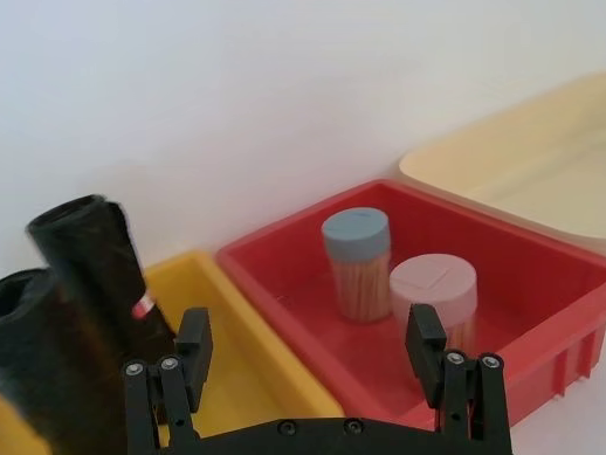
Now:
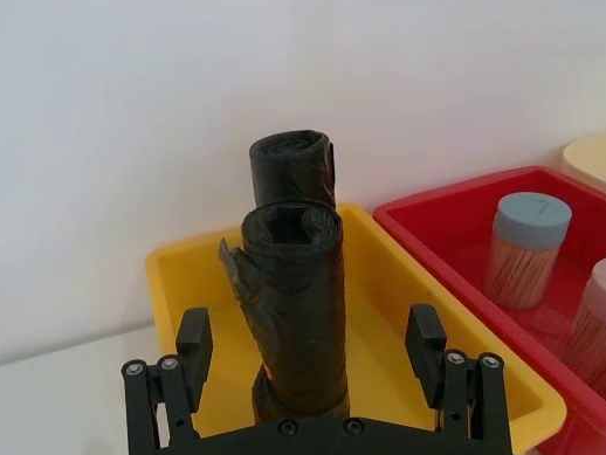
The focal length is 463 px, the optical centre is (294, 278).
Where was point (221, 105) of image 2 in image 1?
[24, 185]
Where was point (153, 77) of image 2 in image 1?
out of view
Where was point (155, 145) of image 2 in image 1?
out of view
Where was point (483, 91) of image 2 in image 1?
[300, 124]
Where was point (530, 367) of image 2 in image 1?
[329, 382]
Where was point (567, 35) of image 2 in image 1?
[368, 61]
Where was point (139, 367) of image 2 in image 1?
on the gripper
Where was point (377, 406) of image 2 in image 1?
hidden
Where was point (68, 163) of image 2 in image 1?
out of view
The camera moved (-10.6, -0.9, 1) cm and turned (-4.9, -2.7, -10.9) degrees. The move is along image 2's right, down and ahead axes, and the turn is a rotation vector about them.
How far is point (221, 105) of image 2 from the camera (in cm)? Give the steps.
Match in image 1: (24, 185)
Lens distortion: small
Corrected for the turn = (24, 185) rotated by (4.9, 2.7, 10.9) degrees = (72, 98)
Disparity in x = 72 - 221 = -149 px
Pixels from centre = 72 - 294 = -222 px
Depth = (focal length × move right - pixels from centre × move ahead) / disparity = (463 × (-10.6) - (-222) × 1) / (-149) = (-4907.8 - (-222)) / (-149) = -4685.8 / (-149) = 31.4 cm
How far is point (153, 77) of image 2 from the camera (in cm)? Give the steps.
Match in image 1: out of view, so can't triangulate
Depth ≈ 28.3 cm
